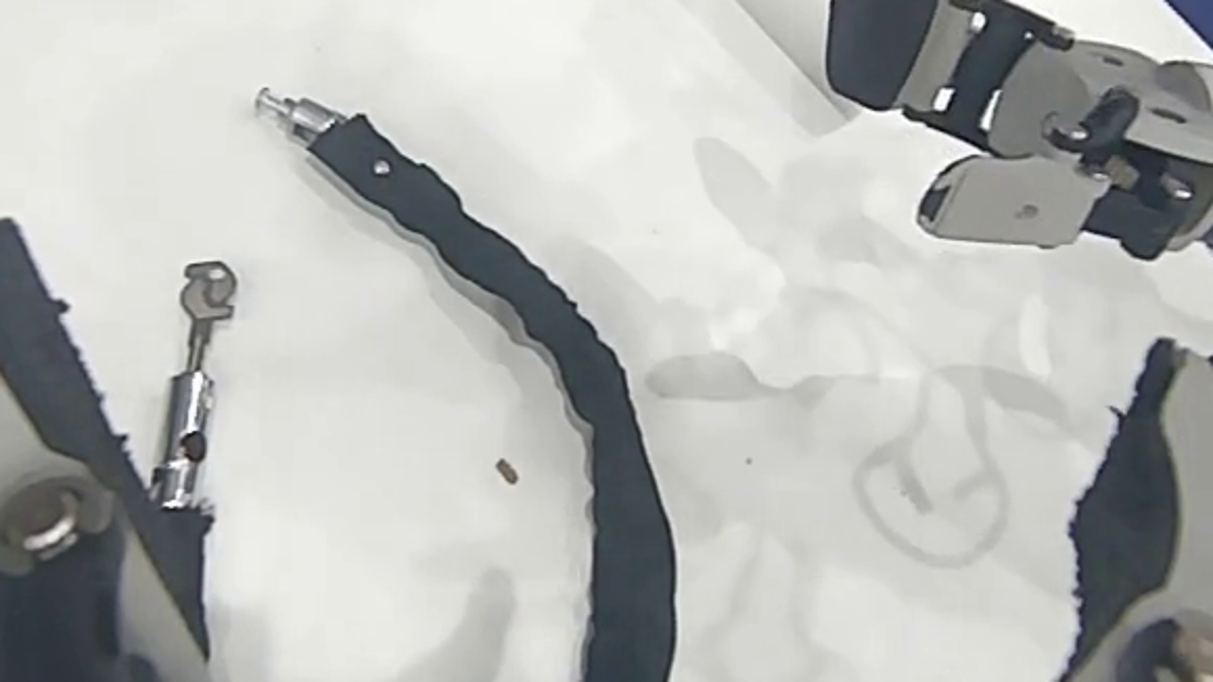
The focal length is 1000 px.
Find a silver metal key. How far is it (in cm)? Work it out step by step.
Pixel: (203, 289)
Edges: (177, 507), (211, 262)
Size in the image = sqrt((211 - 177)^2 + (507 - 262)^2) = 247 px
Real size ≈ 9.9 cm
Distance from the camera = focal length * real size / size in the image = 1000 * 9.9 / 247 = 40.1 cm
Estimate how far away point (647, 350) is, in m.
0.443
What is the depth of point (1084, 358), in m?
0.500
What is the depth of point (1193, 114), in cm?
29.3
